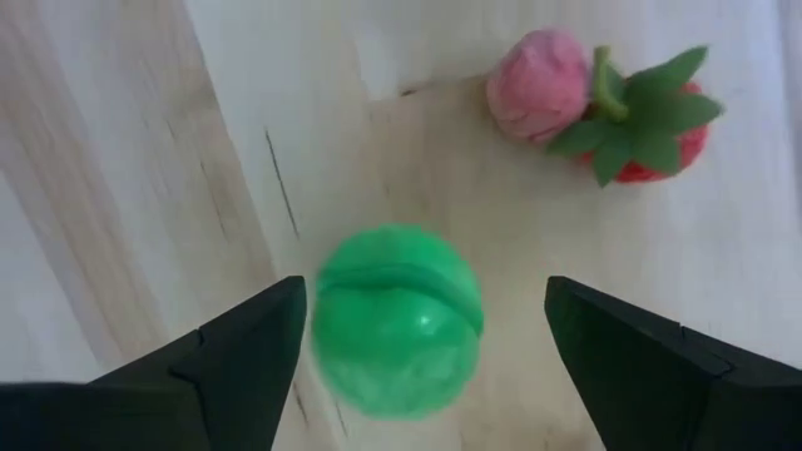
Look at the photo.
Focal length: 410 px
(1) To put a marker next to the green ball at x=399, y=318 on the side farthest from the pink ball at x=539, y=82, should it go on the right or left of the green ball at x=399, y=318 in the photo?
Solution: left
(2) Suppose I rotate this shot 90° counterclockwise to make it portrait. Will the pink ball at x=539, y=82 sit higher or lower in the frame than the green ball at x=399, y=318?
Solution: higher
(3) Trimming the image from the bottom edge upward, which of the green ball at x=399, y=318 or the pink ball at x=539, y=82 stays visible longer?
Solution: the pink ball
